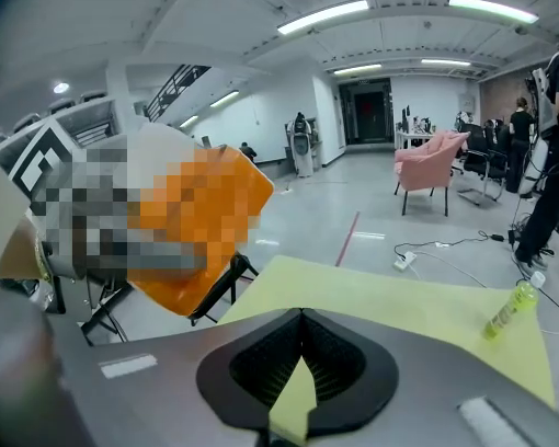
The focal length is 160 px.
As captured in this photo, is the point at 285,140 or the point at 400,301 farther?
the point at 285,140

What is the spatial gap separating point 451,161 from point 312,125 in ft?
11.086

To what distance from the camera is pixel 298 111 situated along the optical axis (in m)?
3.742

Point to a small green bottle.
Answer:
[509,308]

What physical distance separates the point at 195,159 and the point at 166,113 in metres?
6.867

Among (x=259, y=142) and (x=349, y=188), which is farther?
(x=259, y=142)

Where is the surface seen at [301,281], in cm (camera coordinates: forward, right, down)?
(56.5, 7.7, 20.5)

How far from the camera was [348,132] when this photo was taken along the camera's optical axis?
17.403ft

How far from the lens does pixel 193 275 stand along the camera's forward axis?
0.460 feet

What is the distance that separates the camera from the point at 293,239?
5.271ft

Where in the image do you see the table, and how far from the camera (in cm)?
[411,304], 35.5 cm

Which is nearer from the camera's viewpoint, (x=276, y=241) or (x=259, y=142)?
(x=276, y=241)

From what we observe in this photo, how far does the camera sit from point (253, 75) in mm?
3686

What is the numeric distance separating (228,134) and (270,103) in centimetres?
187.3

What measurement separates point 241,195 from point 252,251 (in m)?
1.500

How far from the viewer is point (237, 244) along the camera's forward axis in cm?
16.0

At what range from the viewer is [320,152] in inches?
155.05

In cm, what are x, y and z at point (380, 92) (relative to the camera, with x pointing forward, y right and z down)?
(404.9, 320.8, -443.3)

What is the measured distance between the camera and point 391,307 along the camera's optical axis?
37.3 centimetres
